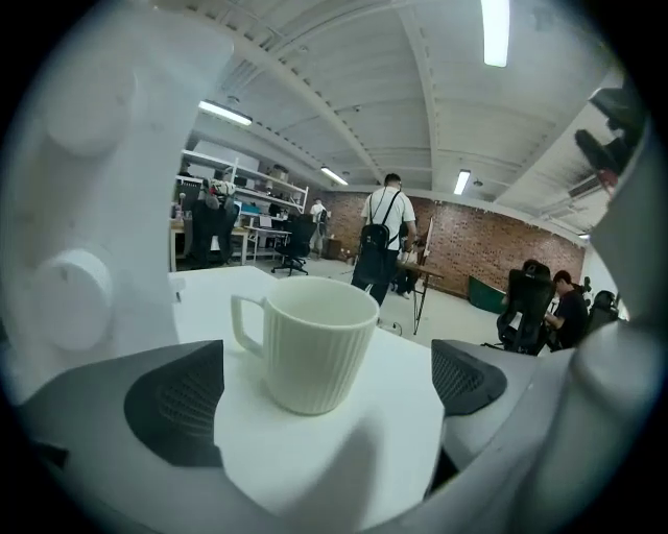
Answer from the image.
| camera-to-point at <375, 150> distance | 3.2 m |
| real distance the point at <463, 147> to the point at <448, 161> | 0.7 m |
| more remote of the point at <463, 147> and the point at <448, 161> | the point at <448, 161> |
| measured depth of the point at <467, 164> | 2.5 m |
| viewer distance to the point at <410, 243> | 1.6 m |
